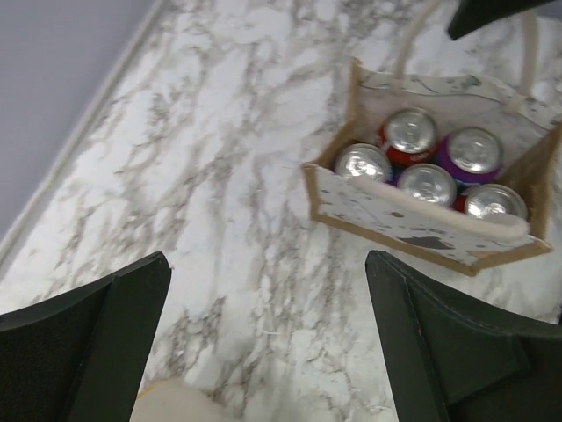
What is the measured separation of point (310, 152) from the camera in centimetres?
49.5

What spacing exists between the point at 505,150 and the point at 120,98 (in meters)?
0.56

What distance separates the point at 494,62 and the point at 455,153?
0.25 meters

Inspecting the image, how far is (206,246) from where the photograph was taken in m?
0.48

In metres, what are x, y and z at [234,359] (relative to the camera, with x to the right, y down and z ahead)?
(-0.062, 0.180, 0.432)

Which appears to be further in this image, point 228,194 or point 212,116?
point 212,116

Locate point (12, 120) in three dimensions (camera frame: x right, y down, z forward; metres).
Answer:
(-0.385, -0.135, 0.482)

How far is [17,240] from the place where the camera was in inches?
20.65

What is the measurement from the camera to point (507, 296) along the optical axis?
1.339 ft

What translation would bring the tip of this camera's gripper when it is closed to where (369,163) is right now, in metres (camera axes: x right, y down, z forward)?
(0.095, -0.072, 0.208)

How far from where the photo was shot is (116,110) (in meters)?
0.56

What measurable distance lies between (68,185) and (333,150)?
43.7cm

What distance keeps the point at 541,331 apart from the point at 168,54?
646 mm

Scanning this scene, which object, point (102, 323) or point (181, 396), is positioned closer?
point (102, 323)

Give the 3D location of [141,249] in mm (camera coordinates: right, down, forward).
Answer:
(-204, 48, 491)

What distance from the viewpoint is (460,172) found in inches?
13.51

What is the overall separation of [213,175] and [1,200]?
1.051 feet

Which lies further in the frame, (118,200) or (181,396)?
(118,200)

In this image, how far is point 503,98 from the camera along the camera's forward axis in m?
0.32

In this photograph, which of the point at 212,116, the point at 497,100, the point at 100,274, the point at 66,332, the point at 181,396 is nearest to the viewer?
the point at 66,332

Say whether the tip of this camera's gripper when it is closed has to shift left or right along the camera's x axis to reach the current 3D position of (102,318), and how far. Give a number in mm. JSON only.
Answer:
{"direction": "left", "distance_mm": 43}

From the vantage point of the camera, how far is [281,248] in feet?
1.52

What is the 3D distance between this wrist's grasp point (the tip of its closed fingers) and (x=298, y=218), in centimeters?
32.3

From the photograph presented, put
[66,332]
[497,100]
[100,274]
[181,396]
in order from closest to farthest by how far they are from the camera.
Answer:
[66,332]
[181,396]
[497,100]
[100,274]

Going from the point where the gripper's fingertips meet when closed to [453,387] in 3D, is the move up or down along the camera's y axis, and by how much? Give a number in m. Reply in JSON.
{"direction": "down", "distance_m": 0.020}

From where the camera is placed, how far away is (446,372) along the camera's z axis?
3.12 inches

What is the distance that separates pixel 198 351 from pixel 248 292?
3.88 inches
